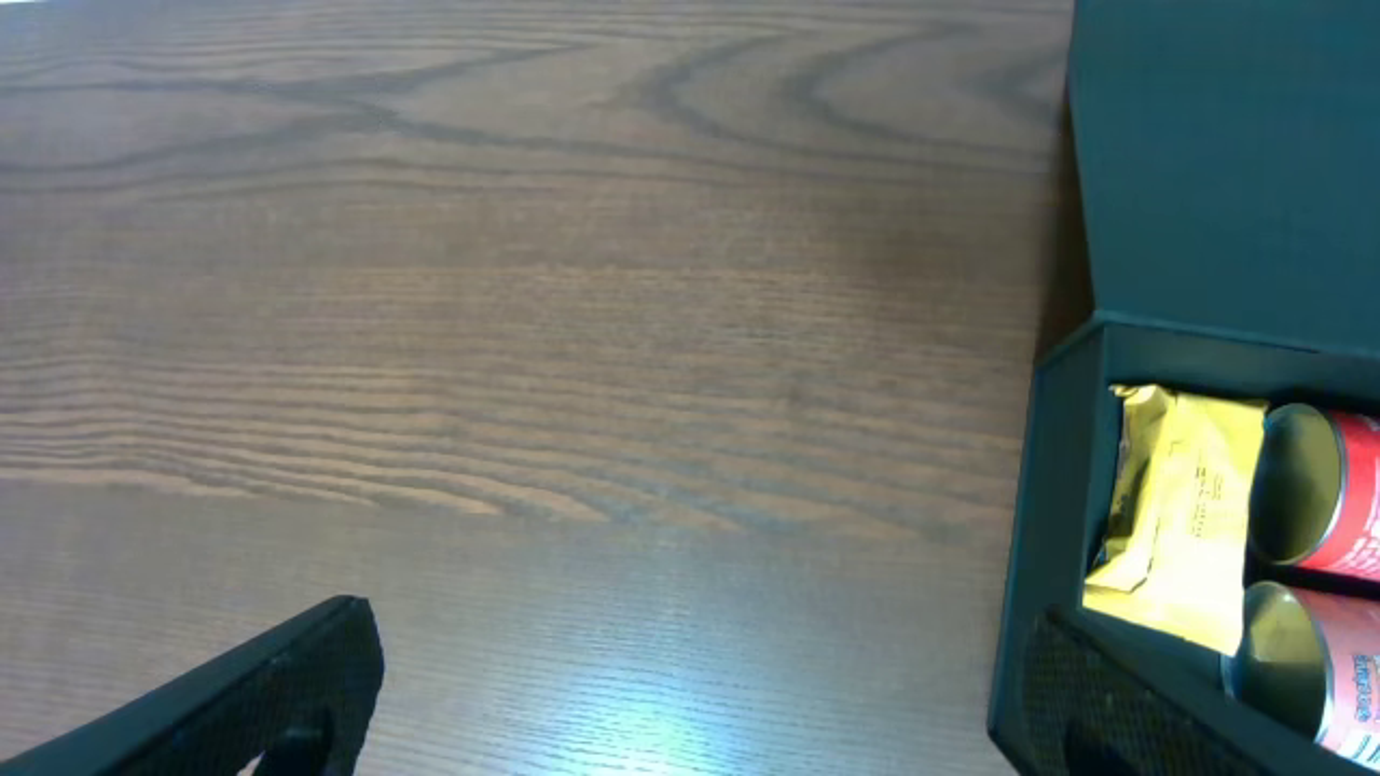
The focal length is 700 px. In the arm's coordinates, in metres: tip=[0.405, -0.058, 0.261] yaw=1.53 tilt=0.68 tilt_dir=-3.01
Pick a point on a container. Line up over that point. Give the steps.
Container: pixel (1316, 492)
Spot straight below the gripper: (768, 568)
Offset right in the picture ≈ 0.218 m
Offset up in the picture ≈ 0.032 m
Picture right, in the arm's axes = (cos(yaw), sin(yaw)) = (cos(1.53), sin(1.53)) = (0.041, 0.999)
Picture up, in the arm's axes = (-sin(yaw), cos(yaw)) = (-0.999, 0.041)
Move = offset right × picture right + offset up × picture up = 0.218 × (0.041, 0.999) + 0.032 × (-0.999, 0.041) = (-0.023, 0.219) m
Target = tip + move = (0.405, -0.058) + (-0.023, 0.219) = (0.382, 0.161) m
Length of the move = √((-0.023)² + 0.219²) = 0.220 m
Lined up before moving (within 0.02 m)? 0.220 ≥ 0.02, so no
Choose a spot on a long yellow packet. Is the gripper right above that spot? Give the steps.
Long yellow packet: pixel (1167, 580)
Spot straight below the gripper: (768, 568)
Offset right in the picture ≈ 0.172 m
Offset up in the picture ≈ -0.003 m
Picture right, in the arm's axes = (cos(yaw), sin(yaw)) = (cos(1.53), sin(1.53)) = (0.041, 0.999)
Picture up, in the arm's axes = (-sin(yaw), cos(yaw)) = (-0.999, 0.041)
Move = offset right × picture right + offset up × picture up = 0.172 × (0.041, 0.999) + (-0.003) × (-0.999, 0.041) = (0.010, 0.172) m
Target = tip + move = (0.405, -0.058) + (0.010, 0.172) = (0.415, 0.114) m
Length of the move = √(0.010² + 0.172²) = 0.172 m
Lined up (within 0.02 m)? 0.172 ≥ 0.02, so no
